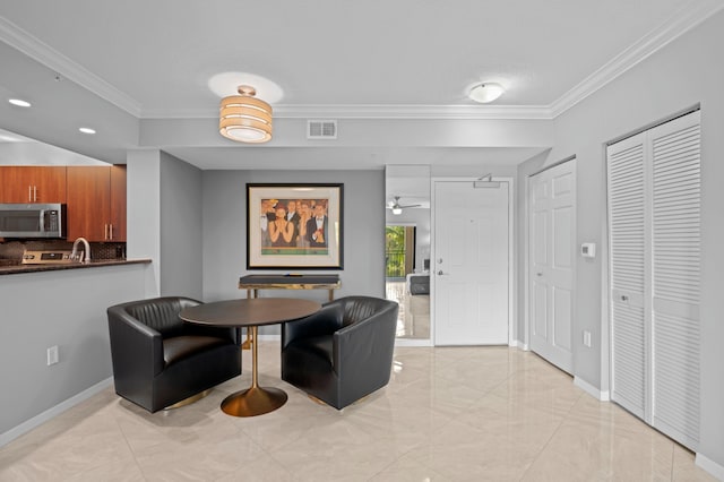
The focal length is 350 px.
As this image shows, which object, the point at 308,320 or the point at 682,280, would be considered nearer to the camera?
the point at 682,280

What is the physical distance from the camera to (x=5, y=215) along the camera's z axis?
4.14 m

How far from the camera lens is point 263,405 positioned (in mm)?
2590

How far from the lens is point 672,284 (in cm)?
219

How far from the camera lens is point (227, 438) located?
2203mm

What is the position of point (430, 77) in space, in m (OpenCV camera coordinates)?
(0.54, -1.28, 2.72)

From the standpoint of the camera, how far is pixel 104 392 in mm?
2891

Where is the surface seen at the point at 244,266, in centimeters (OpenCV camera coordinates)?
(-150, 33, 445)

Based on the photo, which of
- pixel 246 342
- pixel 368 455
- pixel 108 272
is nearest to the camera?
pixel 368 455

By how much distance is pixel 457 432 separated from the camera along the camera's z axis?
229 cm

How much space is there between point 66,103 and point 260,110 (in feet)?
4.82

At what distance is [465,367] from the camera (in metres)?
3.53

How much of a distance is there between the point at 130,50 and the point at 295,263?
2.72 m

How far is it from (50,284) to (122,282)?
2.32ft

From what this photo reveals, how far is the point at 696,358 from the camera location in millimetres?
2025

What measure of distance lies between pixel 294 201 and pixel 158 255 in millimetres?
1650

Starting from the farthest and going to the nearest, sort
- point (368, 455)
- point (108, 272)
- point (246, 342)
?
point (246, 342) → point (108, 272) → point (368, 455)

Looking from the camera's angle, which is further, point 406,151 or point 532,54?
point 406,151

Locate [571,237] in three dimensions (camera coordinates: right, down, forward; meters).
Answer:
(1.92, -0.04, 3.18)

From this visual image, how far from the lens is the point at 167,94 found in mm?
3000

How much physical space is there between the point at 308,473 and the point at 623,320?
246 cm

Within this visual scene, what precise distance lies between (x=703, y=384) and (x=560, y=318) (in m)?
1.46

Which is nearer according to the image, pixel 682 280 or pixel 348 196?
pixel 682 280
